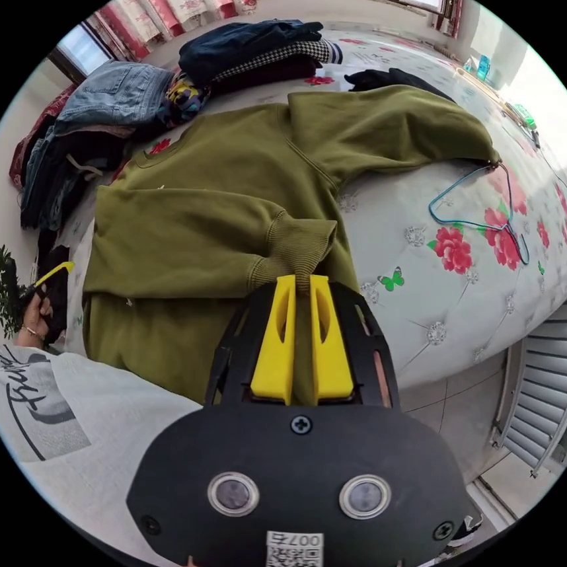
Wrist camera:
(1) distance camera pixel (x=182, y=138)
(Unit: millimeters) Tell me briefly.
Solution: From the viewpoint of this photo, pixel (x=182, y=138) is 323 millimeters away.
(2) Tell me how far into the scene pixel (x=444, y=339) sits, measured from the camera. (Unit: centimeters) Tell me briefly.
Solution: Along the camera's viewing axis, pixel (x=444, y=339) is 18.9 centimeters out.
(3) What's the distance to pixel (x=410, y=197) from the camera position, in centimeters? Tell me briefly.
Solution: The distance from the camera to pixel (x=410, y=197) is 22.9 centimeters.
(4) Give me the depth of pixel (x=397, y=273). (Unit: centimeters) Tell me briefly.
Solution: Along the camera's viewing axis, pixel (x=397, y=273) is 21.8 centimeters out.
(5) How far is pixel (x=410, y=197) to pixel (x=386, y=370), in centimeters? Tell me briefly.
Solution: Between pixel (x=410, y=197) and pixel (x=386, y=370), the distance is 28.5 centimeters.
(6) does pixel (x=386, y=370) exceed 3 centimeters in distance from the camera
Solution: Yep.
